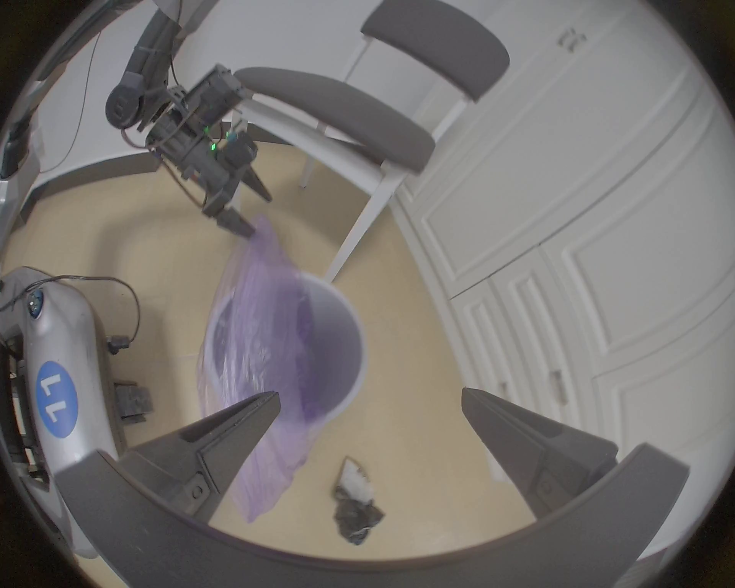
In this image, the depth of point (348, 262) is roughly 69cm.
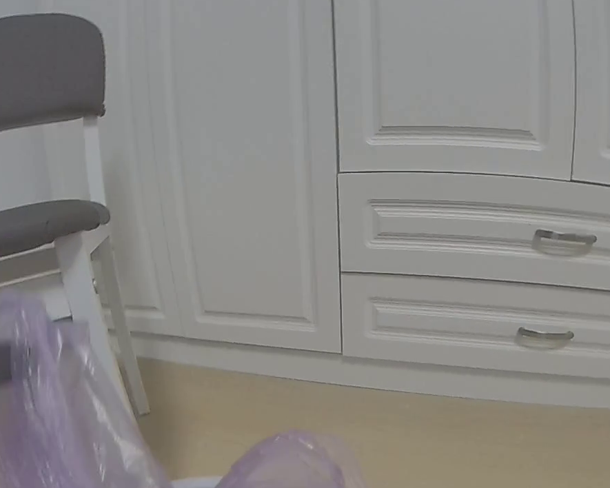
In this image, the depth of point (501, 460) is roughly 47cm.
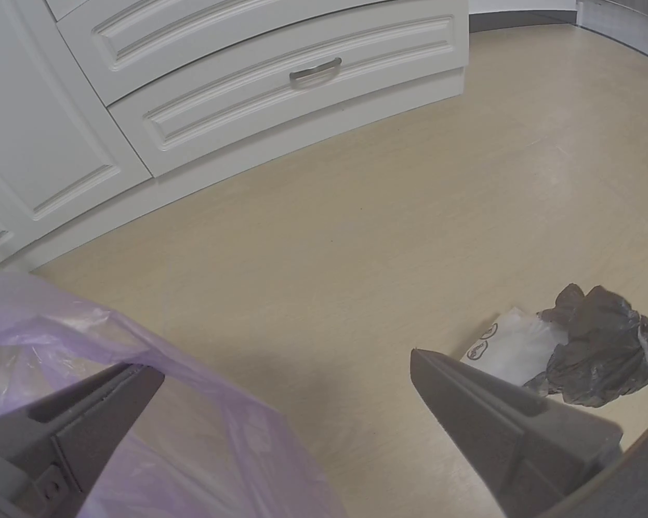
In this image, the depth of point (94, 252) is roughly 52cm.
